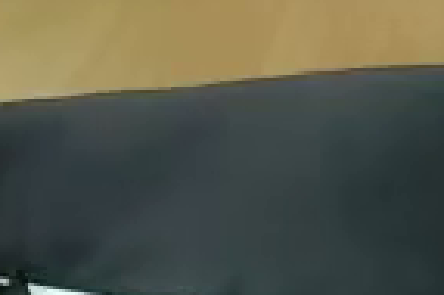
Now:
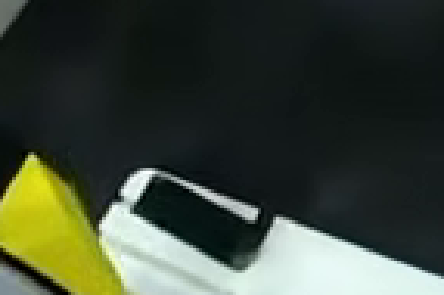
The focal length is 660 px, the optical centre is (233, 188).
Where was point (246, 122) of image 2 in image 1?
[33, 234]
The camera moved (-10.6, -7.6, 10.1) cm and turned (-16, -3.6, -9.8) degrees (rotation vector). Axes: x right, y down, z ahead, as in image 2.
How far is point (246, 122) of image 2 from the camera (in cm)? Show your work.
In image 1: (33, 234)
Lens distortion: too large to triangulate
Depth by eye ≈ 31.9 cm
